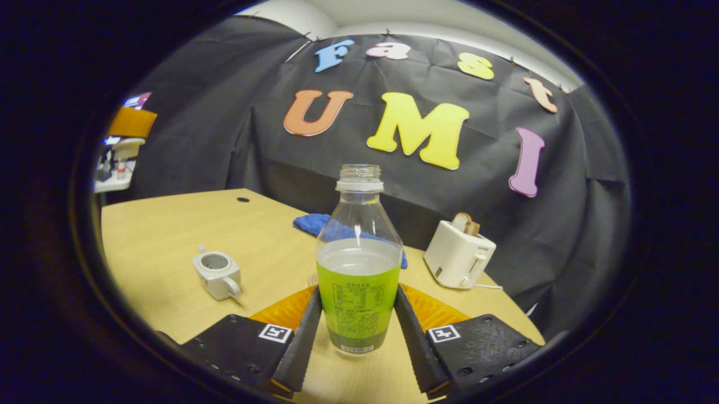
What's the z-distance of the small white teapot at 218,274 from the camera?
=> ~0.162 metres.
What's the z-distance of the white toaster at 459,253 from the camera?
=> ~0.368 metres.
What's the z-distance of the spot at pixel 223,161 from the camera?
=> ~0.754 metres.
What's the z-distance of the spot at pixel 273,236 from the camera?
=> ~0.450 metres.
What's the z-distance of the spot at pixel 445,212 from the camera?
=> ~0.563 metres.
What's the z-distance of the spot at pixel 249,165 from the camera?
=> ~0.800 metres.
